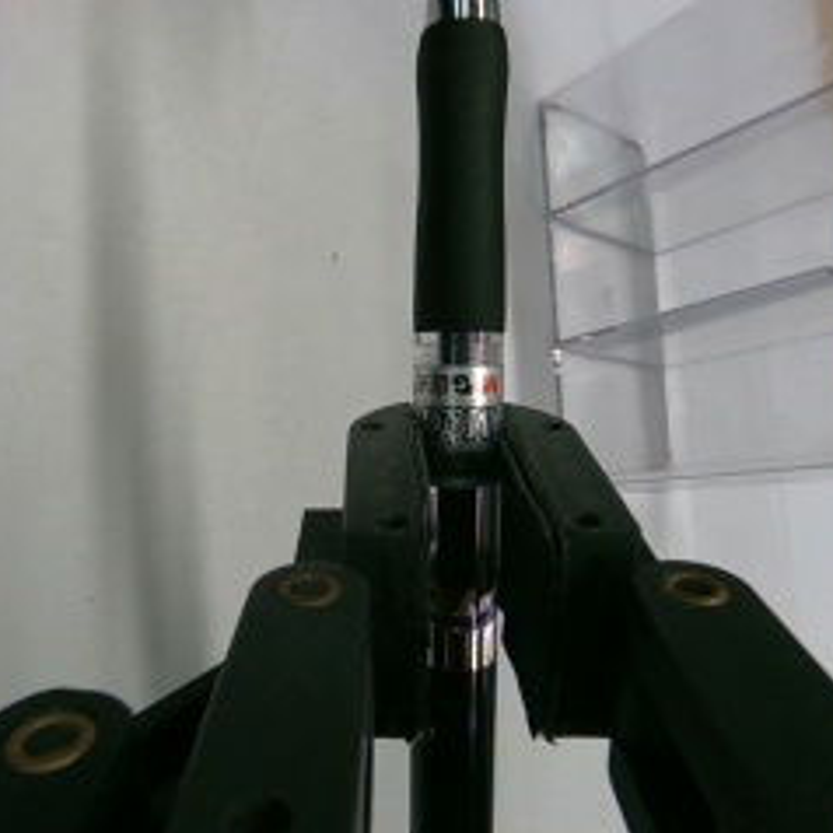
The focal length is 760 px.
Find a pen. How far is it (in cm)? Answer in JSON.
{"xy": [463, 229], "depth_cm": 9.7}
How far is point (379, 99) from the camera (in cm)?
20.4
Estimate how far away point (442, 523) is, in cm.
9.8
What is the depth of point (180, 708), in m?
0.067
